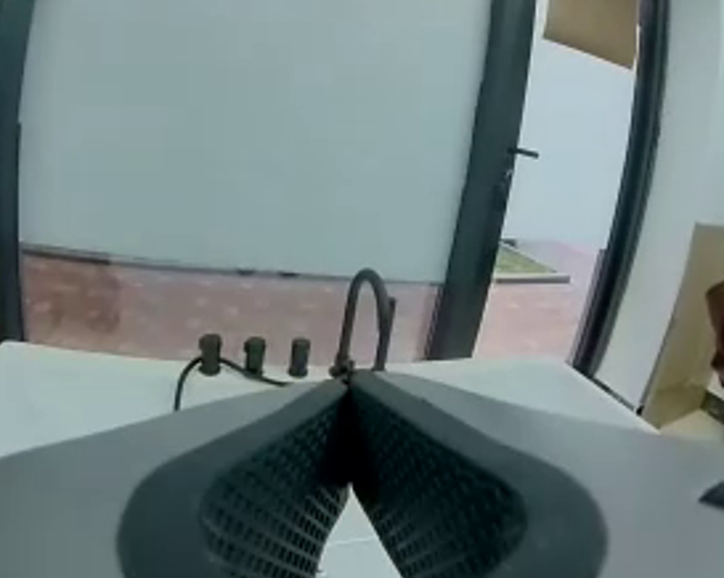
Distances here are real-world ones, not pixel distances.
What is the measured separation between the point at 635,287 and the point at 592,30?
3.849ft

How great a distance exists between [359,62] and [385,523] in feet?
4.002

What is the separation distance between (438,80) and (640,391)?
1.680 metres

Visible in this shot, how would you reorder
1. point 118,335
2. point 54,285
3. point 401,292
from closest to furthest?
point 54,285
point 118,335
point 401,292

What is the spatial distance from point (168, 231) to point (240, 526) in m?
1.182

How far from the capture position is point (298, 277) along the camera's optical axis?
1292 millimetres

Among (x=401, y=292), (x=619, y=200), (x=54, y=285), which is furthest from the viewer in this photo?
(x=619, y=200)

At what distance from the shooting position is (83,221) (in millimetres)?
1011

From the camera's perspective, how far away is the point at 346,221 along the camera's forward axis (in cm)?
126.6

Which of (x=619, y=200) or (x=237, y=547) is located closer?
(x=237, y=547)

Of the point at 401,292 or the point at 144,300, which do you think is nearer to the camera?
the point at 144,300

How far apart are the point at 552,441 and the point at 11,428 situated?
917mm

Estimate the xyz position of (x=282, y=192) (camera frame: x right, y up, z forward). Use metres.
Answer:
(-0.240, 0.287, 1.162)

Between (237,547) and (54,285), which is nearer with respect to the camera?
(237,547)

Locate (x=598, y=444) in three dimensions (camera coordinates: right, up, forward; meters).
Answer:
(0.048, -0.034, 0.078)

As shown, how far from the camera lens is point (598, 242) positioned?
1.702 meters

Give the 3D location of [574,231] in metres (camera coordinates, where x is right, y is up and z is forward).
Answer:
(0.918, 0.215, 1.627)

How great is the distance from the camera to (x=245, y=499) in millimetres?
76

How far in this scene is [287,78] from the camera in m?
1.030

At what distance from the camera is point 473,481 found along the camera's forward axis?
0.077 metres

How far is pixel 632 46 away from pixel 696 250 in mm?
943

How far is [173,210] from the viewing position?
108.3cm

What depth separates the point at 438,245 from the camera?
1.417 metres
